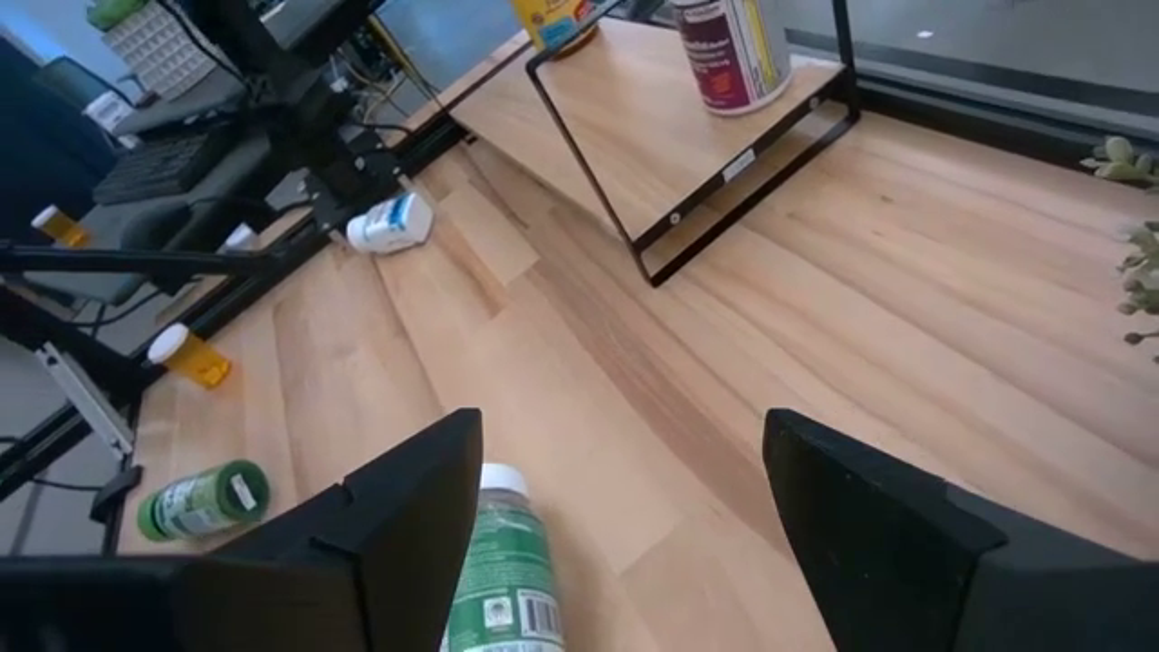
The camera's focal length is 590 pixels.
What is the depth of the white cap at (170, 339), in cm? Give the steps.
Actual span ≈ 4.5 cm
Edge pixels: (150, 360), (183, 327)
Apparent span = √((183 − 150)² + (360 − 327)²) = 47 px
Depth = focal length × actual span / apparent span = 590 × 4.5 / 47 = 56.5 cm
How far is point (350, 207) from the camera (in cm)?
70.2
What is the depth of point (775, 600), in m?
0.267
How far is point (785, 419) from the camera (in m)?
0.101
